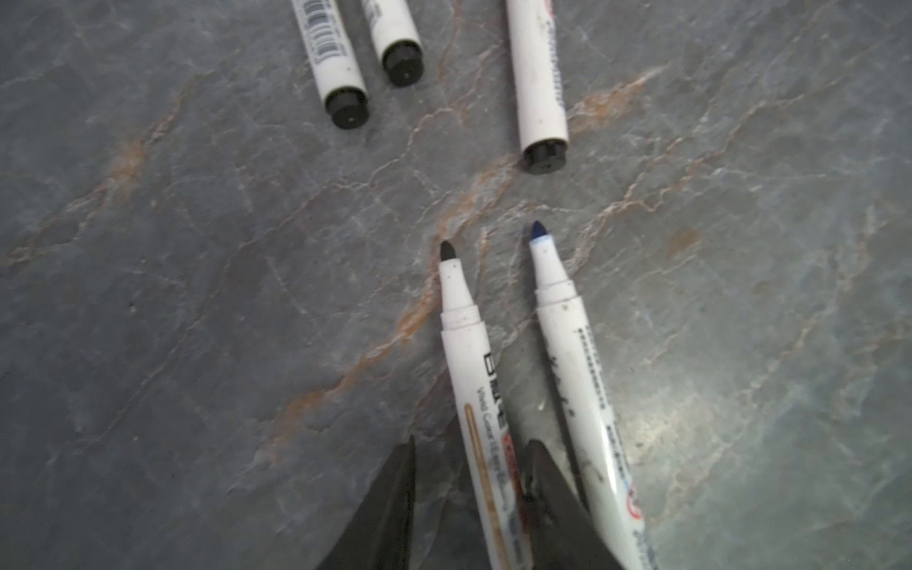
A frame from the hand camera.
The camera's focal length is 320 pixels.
How far from the camera would you say the black cap at pixel (346, 101) is? A rough figure will do. Tell me briefly. Answer: Depth: 99 mm.
How far from the camera would you say the white pen at pixel (609, 488) is? A rough figure will do. Tell me briefly. Answer: Depth: 89 mm.
Camera view: the white pen at pixel (609, 488) left or right of the gripper? Tell me briefly. Answer: Pretty sure it's right.
